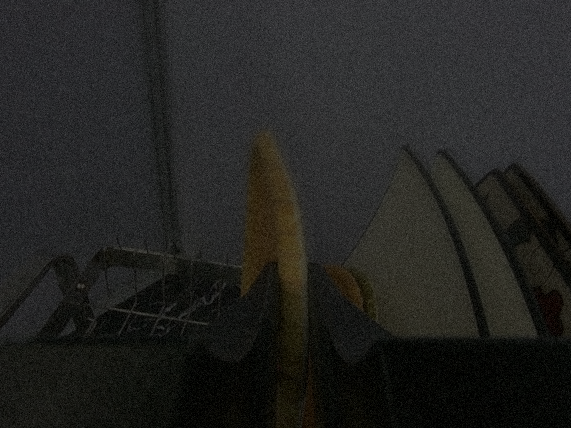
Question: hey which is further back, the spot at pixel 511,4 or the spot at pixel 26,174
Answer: The spot at pixel 26,174

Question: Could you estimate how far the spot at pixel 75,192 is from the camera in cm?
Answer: 70.8 cm

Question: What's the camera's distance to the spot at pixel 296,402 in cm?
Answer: 10.9 cm

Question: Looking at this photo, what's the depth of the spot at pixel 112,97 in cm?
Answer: 68.2 cm

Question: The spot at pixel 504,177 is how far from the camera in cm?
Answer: 27.8 cm

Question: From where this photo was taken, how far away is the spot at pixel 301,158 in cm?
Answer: 59.1 cm

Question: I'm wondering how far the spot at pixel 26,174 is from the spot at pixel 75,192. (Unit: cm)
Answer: 9.1 cm

